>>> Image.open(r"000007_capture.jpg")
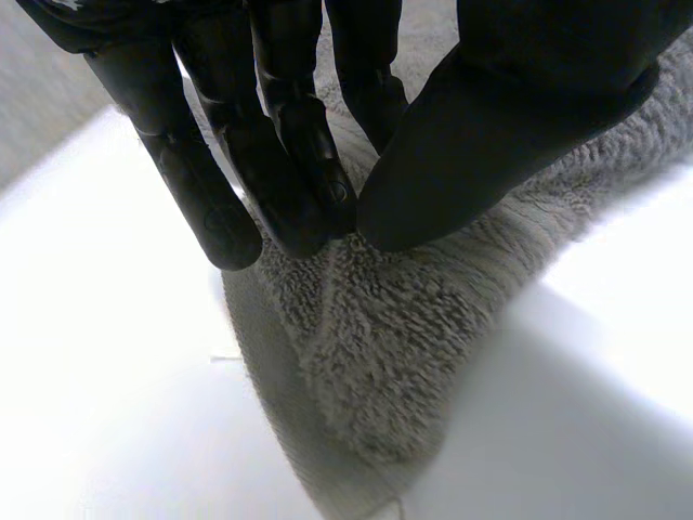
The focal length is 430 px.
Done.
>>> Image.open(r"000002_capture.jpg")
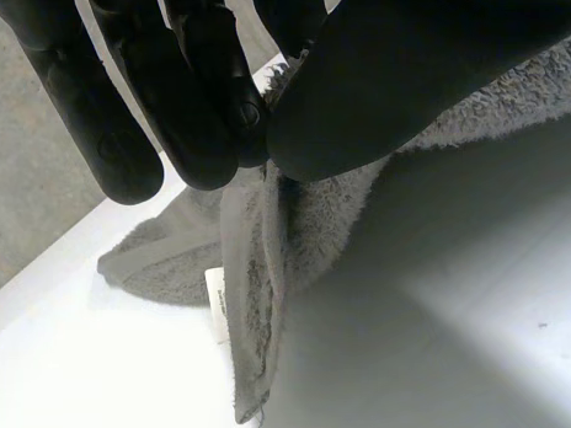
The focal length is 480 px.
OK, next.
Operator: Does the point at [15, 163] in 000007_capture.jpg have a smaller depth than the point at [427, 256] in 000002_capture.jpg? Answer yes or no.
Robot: no
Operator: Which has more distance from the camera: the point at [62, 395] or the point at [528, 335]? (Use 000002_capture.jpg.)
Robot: the point at [62, 395]
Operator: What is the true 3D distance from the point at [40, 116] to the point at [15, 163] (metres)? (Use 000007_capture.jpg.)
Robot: 0.071 m
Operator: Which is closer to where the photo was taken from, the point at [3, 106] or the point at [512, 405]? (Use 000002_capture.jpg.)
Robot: the point at [512, 405]
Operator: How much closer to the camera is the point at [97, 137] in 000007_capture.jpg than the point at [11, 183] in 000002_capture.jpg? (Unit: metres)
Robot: 0.115 m
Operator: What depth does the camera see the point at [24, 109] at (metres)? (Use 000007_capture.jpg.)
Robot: 0.532 m
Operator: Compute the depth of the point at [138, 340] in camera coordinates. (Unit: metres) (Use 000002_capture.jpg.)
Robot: 0.326 m
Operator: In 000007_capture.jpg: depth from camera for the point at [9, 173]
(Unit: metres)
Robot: 0.551 m
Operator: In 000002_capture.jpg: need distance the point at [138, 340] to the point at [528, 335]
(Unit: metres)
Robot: 0.241 m
